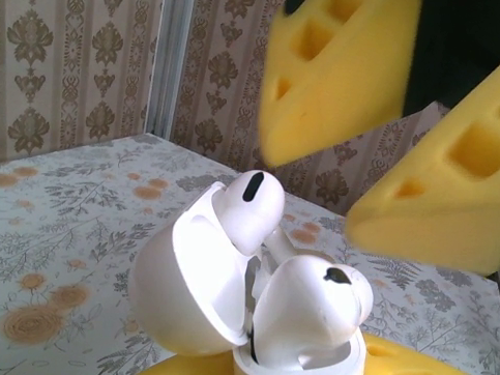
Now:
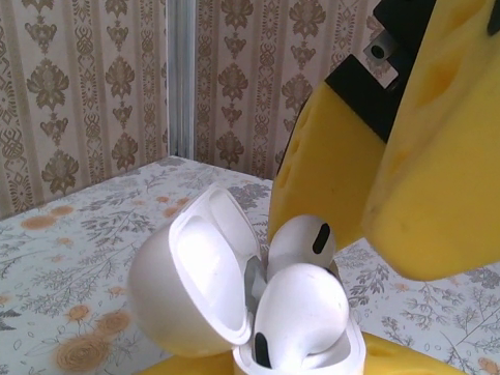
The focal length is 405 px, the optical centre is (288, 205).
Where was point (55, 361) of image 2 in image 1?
[2, 328]
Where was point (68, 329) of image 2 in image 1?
[20, 297]
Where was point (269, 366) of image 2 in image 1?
moved
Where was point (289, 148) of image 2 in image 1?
moved
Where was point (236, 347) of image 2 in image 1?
moved
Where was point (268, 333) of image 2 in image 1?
moved
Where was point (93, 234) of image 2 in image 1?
[57, 201]
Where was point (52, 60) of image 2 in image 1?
[38, 13]
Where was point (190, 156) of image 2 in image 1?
[167, 137]
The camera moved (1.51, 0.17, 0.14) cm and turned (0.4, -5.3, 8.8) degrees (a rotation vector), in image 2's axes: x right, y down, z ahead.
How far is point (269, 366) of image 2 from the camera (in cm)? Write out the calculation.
Match in image 1: it moved, so can't triangulate
Estimated depth ≈ 7.0 cm
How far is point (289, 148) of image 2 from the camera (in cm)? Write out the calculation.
Match in image 1: it moved, so can't triangulate
Estimated depth ≈ 15.2 cm
